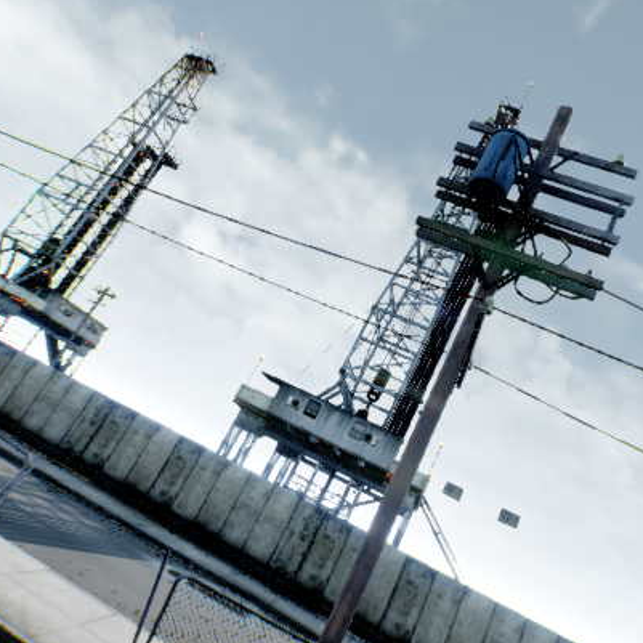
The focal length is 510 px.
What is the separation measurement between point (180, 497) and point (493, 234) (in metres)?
26.7

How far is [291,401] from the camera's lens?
2653cm

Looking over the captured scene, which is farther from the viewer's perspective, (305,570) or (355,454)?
(355,454)

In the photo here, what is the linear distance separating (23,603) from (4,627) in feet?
3.80

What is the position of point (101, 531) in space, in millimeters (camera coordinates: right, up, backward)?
(-6968, -6793, -17199)

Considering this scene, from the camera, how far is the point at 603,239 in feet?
19.5

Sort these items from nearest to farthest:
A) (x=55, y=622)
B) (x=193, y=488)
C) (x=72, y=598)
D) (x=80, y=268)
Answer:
(x=55, y=622) → (x=72, y=598) → (x=193, y=488) → (x=80, y=268)

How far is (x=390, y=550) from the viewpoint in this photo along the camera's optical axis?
20.1 meters

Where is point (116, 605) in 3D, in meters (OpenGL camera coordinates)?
(-4.51, -6.36, -11.87)

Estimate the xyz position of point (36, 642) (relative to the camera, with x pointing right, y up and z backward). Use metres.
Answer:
(-4.39, -5.00, -8.38)

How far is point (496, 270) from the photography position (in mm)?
6059

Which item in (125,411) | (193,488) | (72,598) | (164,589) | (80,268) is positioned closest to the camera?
(72,598)

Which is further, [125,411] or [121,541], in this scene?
[125,411]

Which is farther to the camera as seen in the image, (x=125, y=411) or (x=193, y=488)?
(x=125, y=411)

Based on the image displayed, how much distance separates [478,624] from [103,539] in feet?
44.4

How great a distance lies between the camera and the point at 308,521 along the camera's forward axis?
21068 mm

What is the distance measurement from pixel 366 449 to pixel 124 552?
12341 mm

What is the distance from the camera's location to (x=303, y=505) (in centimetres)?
2134

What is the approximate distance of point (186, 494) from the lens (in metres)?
22.4

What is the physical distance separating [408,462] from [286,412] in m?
21.8

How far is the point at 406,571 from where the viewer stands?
1971 cm

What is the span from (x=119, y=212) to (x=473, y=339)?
5030cm

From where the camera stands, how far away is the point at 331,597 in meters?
19.8
